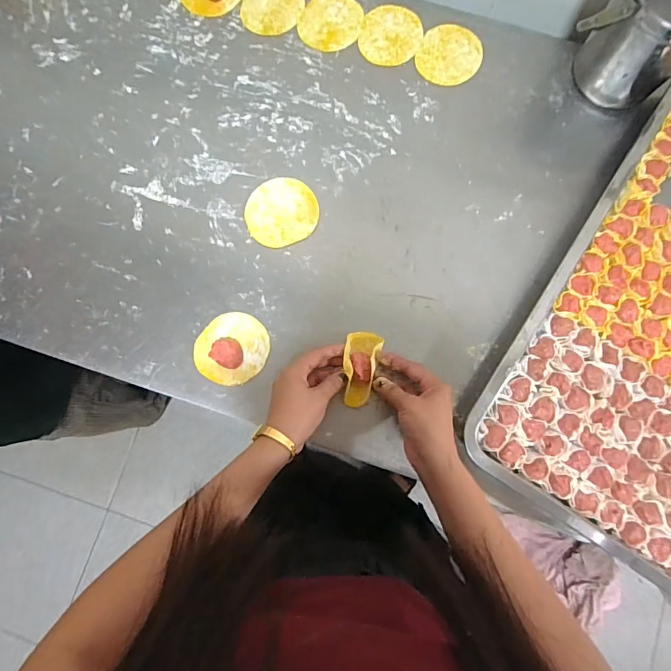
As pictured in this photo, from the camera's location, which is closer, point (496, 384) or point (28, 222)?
point (496, 384)

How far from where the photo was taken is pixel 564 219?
53.4cm

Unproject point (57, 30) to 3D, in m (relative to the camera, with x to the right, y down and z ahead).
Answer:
(-0.369, -0.404, 0.557)

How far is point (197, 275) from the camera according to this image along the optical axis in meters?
0.519

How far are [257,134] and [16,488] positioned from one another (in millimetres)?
1244

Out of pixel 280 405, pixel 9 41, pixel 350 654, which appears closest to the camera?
pixel 350 654

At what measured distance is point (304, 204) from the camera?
530 mm

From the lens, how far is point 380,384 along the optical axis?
47.4 cm

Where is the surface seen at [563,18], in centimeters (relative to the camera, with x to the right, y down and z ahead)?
(30.7, -42.8, 58.5)

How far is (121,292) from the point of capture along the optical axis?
0.514 m

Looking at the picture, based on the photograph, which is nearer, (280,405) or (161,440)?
(280,405)

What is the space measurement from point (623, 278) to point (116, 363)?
0.595 m

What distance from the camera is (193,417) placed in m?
1.241

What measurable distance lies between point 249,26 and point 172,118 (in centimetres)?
16.5

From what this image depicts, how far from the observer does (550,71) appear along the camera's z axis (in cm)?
57.3

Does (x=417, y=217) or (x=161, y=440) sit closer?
(x=417, y=217)

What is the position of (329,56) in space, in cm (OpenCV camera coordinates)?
(-0.8, -36.8, 56.5)

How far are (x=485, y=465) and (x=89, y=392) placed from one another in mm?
773

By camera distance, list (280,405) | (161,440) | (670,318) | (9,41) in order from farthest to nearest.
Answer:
(161,440)
(9,41)
(670,318)
(280,405)

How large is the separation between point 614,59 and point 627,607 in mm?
1325

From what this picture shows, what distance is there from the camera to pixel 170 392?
501 mm

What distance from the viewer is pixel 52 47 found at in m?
0.555

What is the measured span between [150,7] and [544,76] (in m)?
0.534
